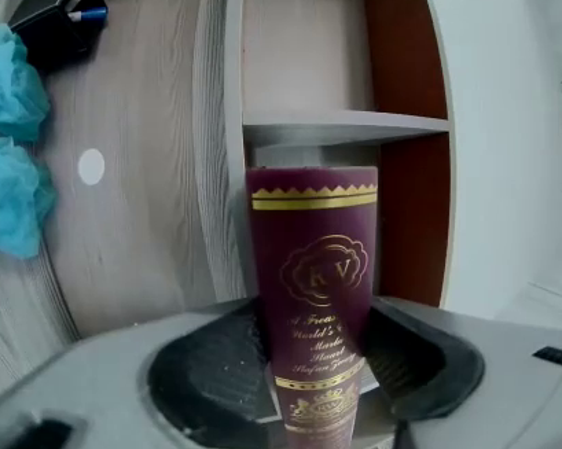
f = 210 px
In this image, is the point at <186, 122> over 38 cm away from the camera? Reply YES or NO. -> NO
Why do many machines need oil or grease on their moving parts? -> Lubrication reduces friction, so the parts wear more slowly and stay cooler.
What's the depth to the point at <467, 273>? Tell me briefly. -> It's 40.8 cm away.
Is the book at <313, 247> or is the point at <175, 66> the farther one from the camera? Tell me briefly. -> The point at <175, 66> is the more distant one.
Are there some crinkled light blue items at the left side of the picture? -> Yes, there are crinkled light blue items along the left edge.
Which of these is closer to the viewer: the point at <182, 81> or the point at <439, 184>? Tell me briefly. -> It looks like the point at <439, 184> is nearer.
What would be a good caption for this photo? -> A robot gripper holds a dark purple book with gold lettering in front of a shelf.
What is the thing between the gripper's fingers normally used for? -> Reading
